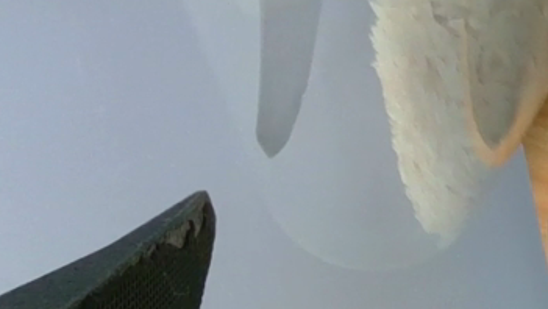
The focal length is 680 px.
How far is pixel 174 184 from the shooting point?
0.701 feet

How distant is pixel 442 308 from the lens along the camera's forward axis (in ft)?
0.696

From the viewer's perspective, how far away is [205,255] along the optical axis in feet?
0.466

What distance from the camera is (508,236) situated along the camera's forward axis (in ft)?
0.686

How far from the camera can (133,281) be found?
104 mm

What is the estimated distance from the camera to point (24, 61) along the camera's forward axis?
0.212 meters
